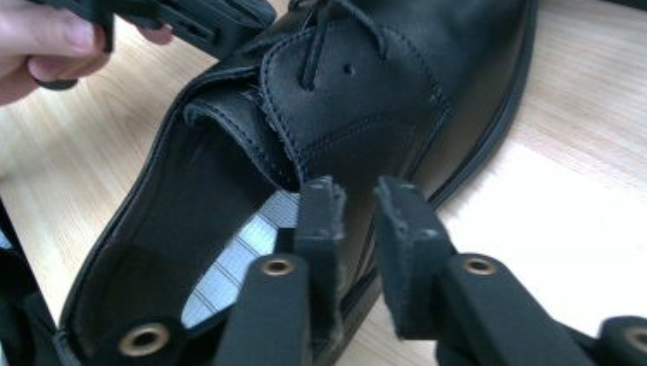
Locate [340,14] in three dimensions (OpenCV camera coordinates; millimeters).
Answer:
(6, -53, 119)

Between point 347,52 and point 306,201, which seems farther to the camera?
point 347,52

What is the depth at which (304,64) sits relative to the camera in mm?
122

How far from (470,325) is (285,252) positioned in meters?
0.04

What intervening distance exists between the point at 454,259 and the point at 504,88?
5.36 inches

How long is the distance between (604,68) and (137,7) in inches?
8.35

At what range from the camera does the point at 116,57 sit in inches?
13.29

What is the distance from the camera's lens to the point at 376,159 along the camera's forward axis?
0.410 ft

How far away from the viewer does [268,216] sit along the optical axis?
19.3cm

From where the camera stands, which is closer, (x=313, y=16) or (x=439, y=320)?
(x=439, y=320)

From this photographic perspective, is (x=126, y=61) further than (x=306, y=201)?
Yes

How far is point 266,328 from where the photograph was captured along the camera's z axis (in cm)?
5.6

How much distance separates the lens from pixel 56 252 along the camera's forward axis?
0.27 metres

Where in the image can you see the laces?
[321,30]

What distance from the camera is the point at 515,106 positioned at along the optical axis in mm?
182

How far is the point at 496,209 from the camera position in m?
0.17

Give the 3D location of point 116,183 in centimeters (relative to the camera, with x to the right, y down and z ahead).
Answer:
(-15.1, 0.1, 27.4)

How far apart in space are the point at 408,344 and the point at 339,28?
0.13 metres

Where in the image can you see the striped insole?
[237,266]
